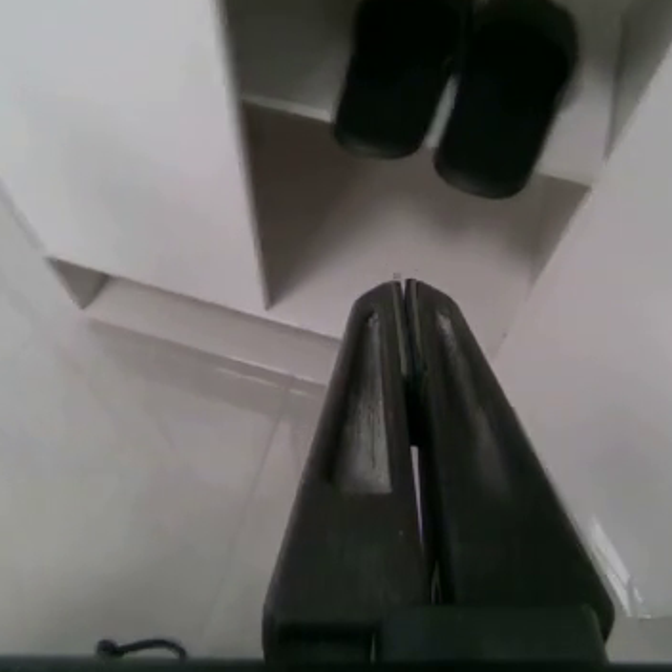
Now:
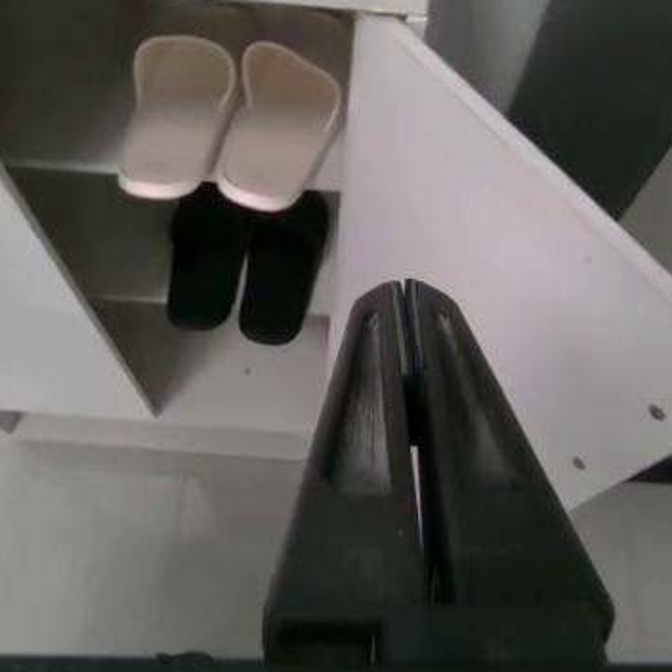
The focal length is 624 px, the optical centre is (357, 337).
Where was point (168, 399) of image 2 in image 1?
[291, 289]
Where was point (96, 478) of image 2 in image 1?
[181, 386]
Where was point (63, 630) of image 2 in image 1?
[110, 555]
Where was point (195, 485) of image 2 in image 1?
[293, 419]
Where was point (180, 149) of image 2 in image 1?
out of view
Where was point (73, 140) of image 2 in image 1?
out of view
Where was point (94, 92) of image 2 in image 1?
out of view
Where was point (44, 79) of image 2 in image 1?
out of view
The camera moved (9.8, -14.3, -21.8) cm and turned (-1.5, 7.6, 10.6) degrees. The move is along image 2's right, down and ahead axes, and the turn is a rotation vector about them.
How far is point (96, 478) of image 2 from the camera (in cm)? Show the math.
Same point in image 1: (181, 386)
Lens distortion: small
Corrected for the turn = (181, 386) rotated by (1.5, -7.6, -10.6) degrees = (100, 412)
Parallax in y = 412 - 478 = -66 px
Pixels from centre = 412 - 337 = 75 px
Depth = (focal length · move down - pixels from centre · move ahead) / parallax = (624 · (-14.3) - 75 · (-21.8)) / (-66) = (-8923.2 - (-1635)) / (-66) = -7288.2 / (-66) = 110.4 cm
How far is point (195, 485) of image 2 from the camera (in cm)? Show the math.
Same point in image 1: (293, 419)
Lens distortion: small
Corrected for the turn = (293, 419) rotated by (1.5, -7.6, -10.6) degrees = (224, 422)
Parallax in y = 422 - 485 = -63 px
Pixels from centre = 422 - 337 = 85 px
Depth = (focal length · move down - pixels from centre · move ahead) / parallax = (624 · (-14.3) - 85 · (-21.8)) / (-63) = (-8923.2 - (-1853)) / (-63) = -7070.2 / (-63) = 112.2 cm
